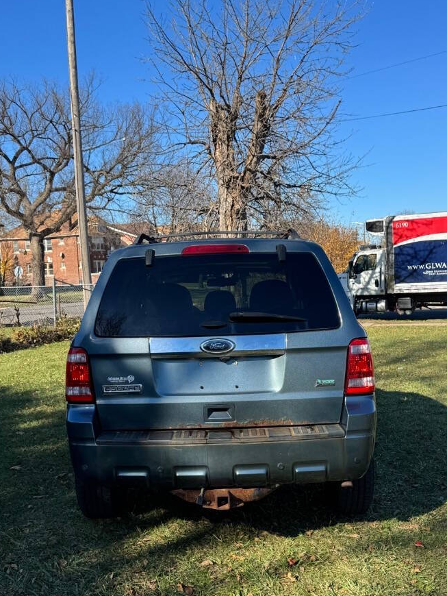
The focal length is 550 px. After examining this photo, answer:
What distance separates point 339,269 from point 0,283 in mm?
36834

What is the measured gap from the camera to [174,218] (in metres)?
14.7

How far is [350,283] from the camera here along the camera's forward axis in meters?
20.8

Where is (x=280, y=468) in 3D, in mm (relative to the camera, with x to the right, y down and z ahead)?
(307, 918, 2945)

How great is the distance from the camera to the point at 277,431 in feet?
9.84

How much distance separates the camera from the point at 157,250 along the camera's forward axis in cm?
340

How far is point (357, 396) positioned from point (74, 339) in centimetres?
165

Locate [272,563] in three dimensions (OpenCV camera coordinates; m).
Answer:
(0.28, 1.52, 3.11)

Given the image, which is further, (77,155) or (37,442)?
(77,155)

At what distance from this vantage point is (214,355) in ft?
9.91

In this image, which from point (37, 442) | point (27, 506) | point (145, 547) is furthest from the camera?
point (37, 442)

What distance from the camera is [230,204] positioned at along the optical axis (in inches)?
524

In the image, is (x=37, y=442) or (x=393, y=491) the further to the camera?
(x=37, y=442)

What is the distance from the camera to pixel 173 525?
3662mm

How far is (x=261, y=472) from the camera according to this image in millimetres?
2946

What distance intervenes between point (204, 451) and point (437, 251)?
17776 mm

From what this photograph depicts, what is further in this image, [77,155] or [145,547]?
[77,155]

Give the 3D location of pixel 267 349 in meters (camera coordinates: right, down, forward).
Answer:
(0.24, 0.28, 3.01)

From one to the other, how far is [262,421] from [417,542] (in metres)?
1.28

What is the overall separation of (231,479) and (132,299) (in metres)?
1.18

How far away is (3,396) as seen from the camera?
304 inches

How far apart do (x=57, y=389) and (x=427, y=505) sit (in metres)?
5.69

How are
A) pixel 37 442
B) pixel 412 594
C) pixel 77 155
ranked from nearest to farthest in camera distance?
1. pixel 412 594
2. pixel 37 442
3. pixel 77 155
